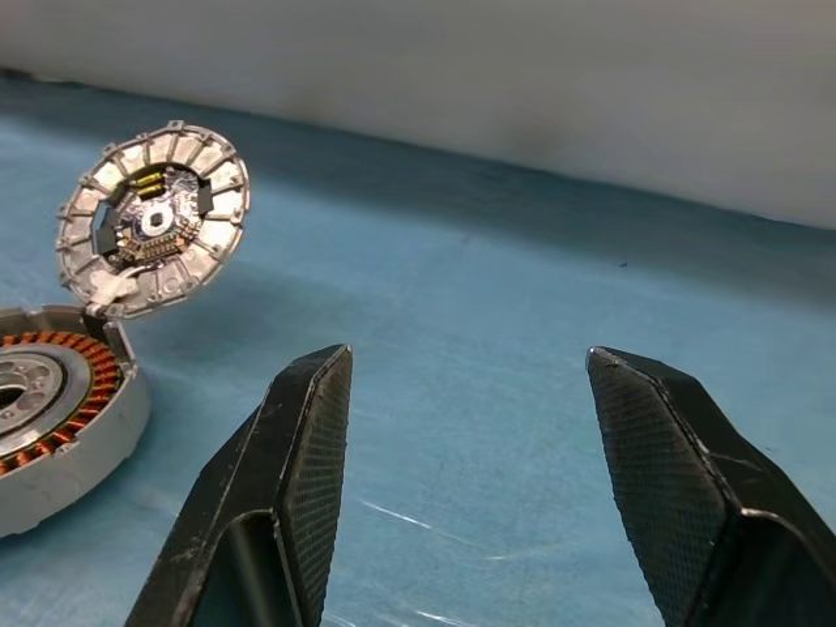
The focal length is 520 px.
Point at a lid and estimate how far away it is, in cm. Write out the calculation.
Position in the image: (152, 221)
Endpoints: (59, 255), (248, 183)
Size in the image = √((248 − 59)² + (255 − 183)²) = 202 px
Actual size ≈ 9.1 cm
Distance from the camera = focal length × actual size ÷ size in the image = 520 × 9.1 ÷ 202 = 23.4 cm
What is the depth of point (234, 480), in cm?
6.6
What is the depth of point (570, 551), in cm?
17.7
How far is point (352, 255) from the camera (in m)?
0.33
